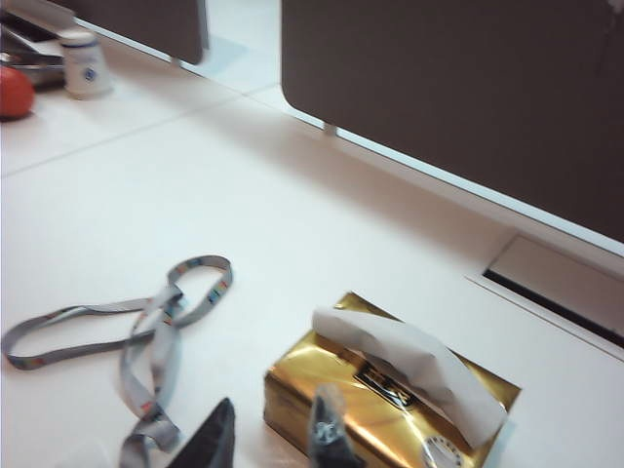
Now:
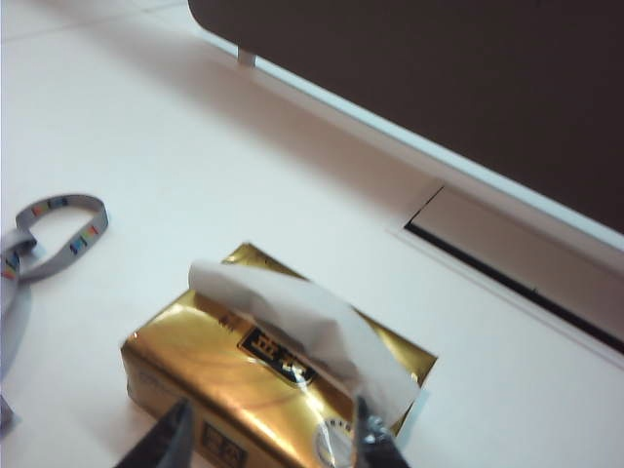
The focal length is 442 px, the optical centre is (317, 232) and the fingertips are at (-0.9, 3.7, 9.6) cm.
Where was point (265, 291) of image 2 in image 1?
[374, 330]
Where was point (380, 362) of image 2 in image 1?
[472, 391]
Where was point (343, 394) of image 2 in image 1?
[442, 416]
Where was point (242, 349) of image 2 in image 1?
[357, 379]
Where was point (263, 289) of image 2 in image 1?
[372, 329]
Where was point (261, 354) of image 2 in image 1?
[372, 383]
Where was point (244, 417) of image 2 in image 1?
[362, 432]
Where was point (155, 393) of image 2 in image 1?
[289, 414]
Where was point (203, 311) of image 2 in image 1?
[323, 348]
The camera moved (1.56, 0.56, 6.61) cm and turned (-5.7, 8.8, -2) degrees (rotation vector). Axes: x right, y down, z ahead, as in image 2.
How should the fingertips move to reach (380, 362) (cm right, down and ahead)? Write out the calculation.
Same point in image 1: (472, 391)
Lens distortion: small, but there's too little parallax to triangulate reliably
Depth by eye ≈ 20.7 cm
Right of the camera = (x - centre x) × depth / focal length = (380 - 317) × 20.7 / 442 = 3.0 cm
Down from the camera = (y - centre y) × depth / focal length = (362 - 232) × 20.7 / 442 = 6.1 cm
Offset = (right, down, depth) - fingertips = (3.0, 6.1, 20.7) - (-0.9, 3.7, 9.6) = (3.9, 2.4, 11.1) cm
Between the fingers? no
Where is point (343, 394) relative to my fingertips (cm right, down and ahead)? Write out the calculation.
Same point in image 1: (442, 416)
Lens distortion: small
With the camera's turn undone = (442, 416) rotated by (5.7, -8.8, 2) degrees = (363, 365)
Shift in y = 365 - 394 = -29 px
Pixels from centre = 365 - 232 = 133 px
Depth = (focal length × move down - pixels from centre × move ahead) / shift = (442 × 0.56 - 133 × 6.61) / (-29) = (247.52 - 879.13) / (-29) = -631.61 / (-29) = 21.8 cm
Right of the camera = (x - centre x) × depth / focal length = (343 - 317) × 21.8 / 442 = 1.3 cm
Down from the camera = (y - centre y) × depth / focal length = (394 - 232) × 21.8 / 442 = 8.0 cm
Offset = (right, down, depth) - fingertips = (1.3, 8.0, 21.8) - (-0.9, 3.7, 9.6) = (2.2, 4.3, 12.2) cm
Between the fingers? no
